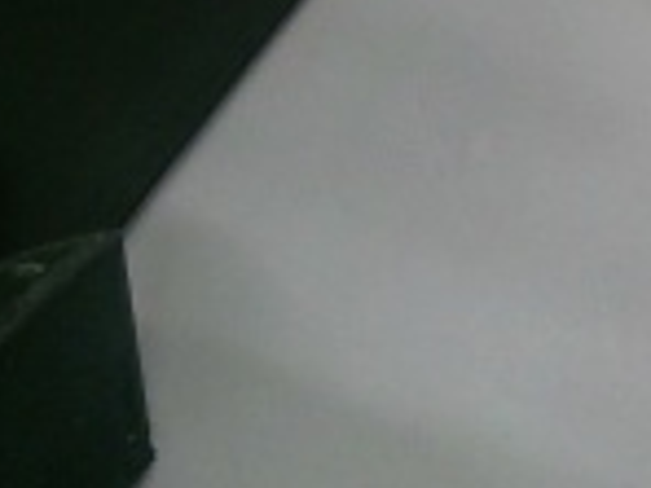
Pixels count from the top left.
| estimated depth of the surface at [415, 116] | 0.11 metres |
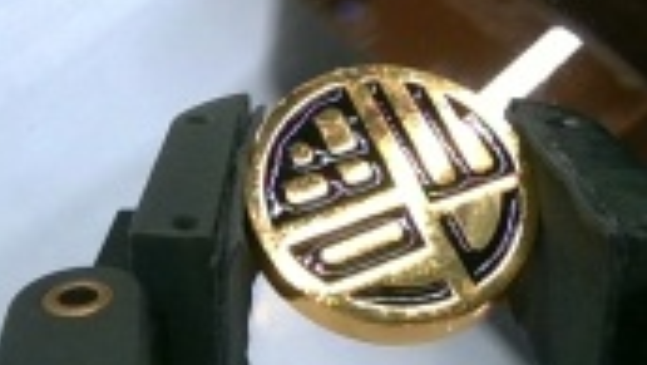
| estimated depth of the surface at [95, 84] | 0.30 metres |
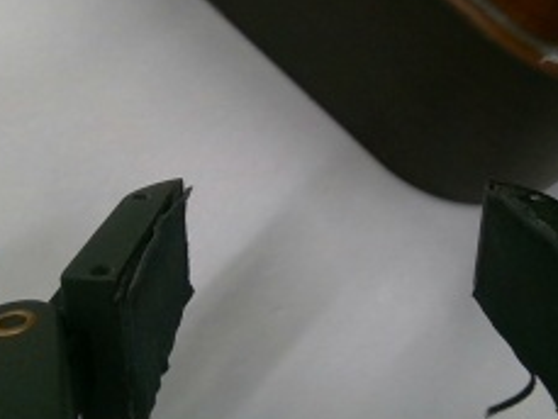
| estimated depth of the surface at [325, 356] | 0.14 metres |
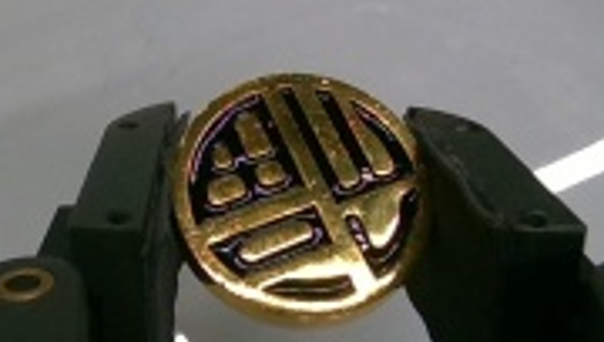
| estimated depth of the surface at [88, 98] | 0.15 metres |
